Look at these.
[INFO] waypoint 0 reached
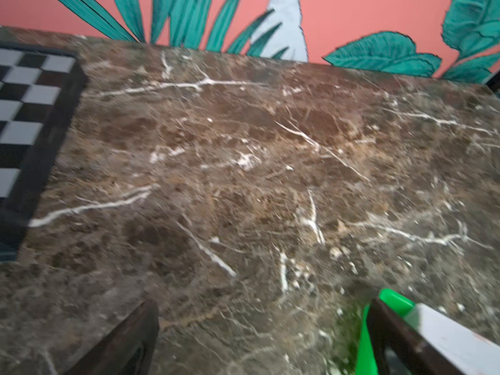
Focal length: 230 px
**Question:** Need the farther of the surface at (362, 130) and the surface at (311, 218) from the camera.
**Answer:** The surface at (362, 130)

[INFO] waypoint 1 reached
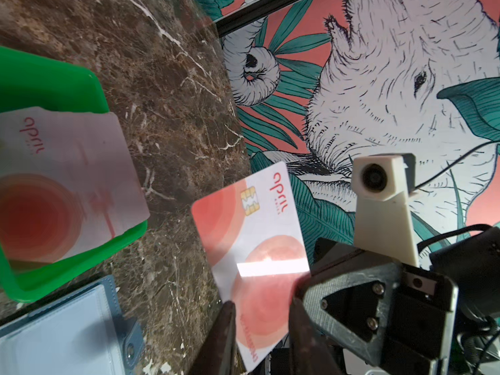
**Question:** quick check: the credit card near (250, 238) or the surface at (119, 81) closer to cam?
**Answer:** The credit card near (250, 238)

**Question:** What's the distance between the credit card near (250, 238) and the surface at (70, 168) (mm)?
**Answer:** 125 millimeters

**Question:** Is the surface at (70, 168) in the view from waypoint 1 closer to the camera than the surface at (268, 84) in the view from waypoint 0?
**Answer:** Yes

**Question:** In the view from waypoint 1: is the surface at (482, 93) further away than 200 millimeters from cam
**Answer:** Yes

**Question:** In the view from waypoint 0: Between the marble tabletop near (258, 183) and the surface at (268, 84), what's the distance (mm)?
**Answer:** 199 millimeters

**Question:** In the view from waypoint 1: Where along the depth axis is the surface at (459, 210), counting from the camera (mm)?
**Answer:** 549 millimeters

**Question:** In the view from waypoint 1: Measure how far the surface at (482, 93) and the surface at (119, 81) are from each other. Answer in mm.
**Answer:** 725 millimeters

